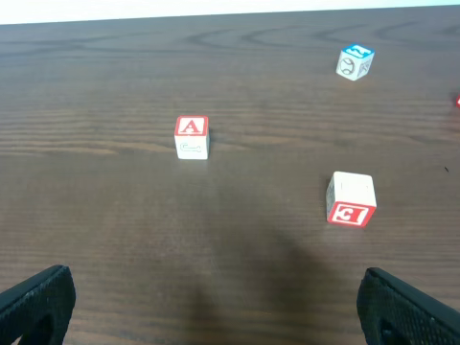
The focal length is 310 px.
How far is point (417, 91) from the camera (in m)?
0.37
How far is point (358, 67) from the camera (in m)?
0.38
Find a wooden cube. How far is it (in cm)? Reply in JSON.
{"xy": [350, 192], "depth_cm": 23.8}
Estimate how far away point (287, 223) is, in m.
0.26
